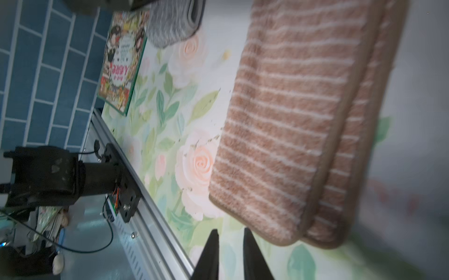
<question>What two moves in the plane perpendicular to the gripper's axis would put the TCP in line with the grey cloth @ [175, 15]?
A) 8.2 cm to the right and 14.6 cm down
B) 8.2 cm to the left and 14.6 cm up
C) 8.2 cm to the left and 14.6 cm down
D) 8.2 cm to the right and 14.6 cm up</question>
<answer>B)</answer>
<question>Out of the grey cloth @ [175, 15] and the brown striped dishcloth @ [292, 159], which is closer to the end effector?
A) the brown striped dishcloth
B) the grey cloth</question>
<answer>A)</answer>
